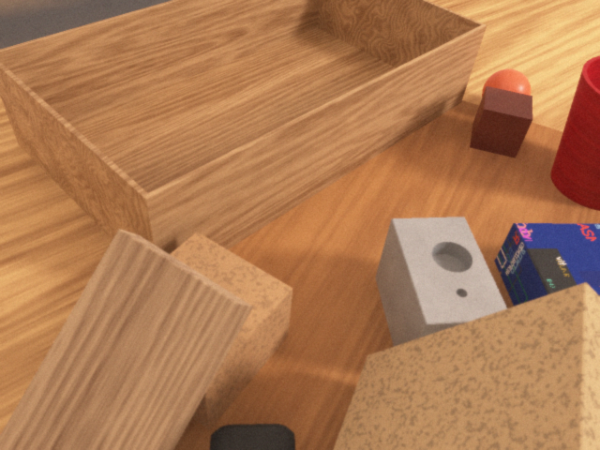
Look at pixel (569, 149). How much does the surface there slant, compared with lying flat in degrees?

81°

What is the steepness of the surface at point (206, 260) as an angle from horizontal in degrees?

0°

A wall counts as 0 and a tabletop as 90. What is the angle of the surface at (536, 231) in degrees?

90°

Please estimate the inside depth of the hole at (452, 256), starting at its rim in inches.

0.4 inches

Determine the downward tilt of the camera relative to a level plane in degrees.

45°

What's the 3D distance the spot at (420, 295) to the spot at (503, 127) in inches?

8.9 inches

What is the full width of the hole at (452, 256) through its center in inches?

0.9 inches

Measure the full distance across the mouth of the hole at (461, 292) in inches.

0.2 inches

